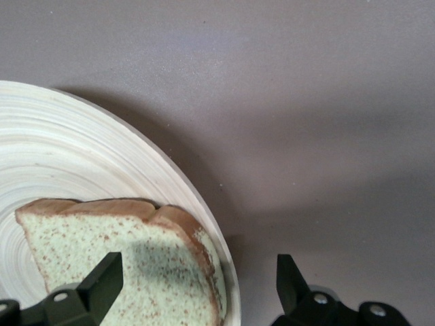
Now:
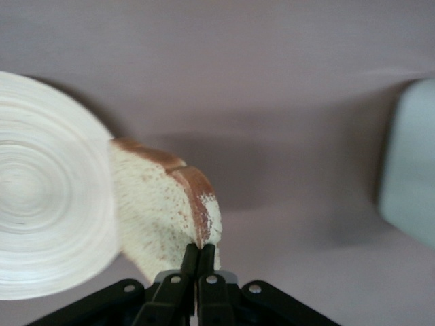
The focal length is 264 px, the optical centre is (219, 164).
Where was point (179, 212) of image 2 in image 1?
moved
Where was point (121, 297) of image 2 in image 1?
on the gripper
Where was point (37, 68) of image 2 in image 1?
[59, 74]
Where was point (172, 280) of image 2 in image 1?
on the gripper
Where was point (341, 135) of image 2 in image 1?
out of view
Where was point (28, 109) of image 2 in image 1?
[43, 143]
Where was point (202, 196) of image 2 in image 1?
moved
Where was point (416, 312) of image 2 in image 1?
out of view
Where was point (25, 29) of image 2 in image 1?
[34, 13]
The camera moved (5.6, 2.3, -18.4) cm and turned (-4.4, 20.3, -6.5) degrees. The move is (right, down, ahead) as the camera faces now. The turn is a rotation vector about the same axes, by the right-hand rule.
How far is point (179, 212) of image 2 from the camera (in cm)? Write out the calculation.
Match in image 1: it moved, so can't triangulate
Depth ≈ 16.7 cm
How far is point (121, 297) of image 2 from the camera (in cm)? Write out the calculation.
Match in image 1: it moves with the camera, so can't triangulate
Depth ≈ 10.2 cm
